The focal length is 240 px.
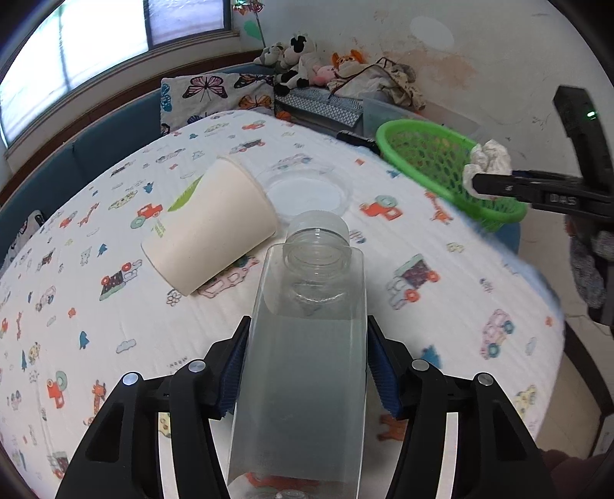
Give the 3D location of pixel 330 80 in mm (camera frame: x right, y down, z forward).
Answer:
(117, -869, 885)

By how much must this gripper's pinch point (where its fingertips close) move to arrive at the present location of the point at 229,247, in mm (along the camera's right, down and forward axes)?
(-47, -44, 11)

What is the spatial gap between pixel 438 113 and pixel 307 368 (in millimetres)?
1074

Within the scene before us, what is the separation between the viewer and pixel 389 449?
10.0 centimetres

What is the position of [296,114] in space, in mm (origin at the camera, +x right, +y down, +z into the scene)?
(-54, -780, 1079)

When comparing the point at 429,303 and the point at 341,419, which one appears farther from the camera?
the point at 429,303

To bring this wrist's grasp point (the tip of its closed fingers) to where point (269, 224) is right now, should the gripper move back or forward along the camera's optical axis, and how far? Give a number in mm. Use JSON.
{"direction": "forward", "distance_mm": 20}

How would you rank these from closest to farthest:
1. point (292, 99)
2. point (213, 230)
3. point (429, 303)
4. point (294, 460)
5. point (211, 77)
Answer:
point (294, 460) < point (213, 230) < point (429, 303) < point (211, 77) < point (292, 99)

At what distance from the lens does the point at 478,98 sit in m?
0.560

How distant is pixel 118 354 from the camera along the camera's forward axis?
13.1 cm

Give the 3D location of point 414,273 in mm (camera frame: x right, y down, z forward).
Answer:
(87, 9, 176)

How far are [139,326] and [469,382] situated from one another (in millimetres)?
211

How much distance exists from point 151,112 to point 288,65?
753mm

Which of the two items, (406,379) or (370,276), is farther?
(370,276)

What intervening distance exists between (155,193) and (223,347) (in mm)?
257

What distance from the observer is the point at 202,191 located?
0.439 ft

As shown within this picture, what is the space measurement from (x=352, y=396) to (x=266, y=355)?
0.129 feet

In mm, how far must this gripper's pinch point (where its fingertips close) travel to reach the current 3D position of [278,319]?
32

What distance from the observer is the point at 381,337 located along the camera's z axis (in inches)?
3.90

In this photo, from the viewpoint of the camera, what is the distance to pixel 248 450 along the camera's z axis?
0.068 metres

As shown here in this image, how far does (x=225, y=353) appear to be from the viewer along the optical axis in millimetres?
87

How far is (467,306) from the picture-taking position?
156mm

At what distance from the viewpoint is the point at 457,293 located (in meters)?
0.163

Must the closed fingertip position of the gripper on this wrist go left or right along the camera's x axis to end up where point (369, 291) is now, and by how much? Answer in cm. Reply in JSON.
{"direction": "right", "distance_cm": 4.6}

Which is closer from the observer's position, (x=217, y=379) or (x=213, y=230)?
(x=217, y=379)

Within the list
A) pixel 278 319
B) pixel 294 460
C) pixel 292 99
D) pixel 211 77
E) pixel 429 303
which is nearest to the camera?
pixel 294 460
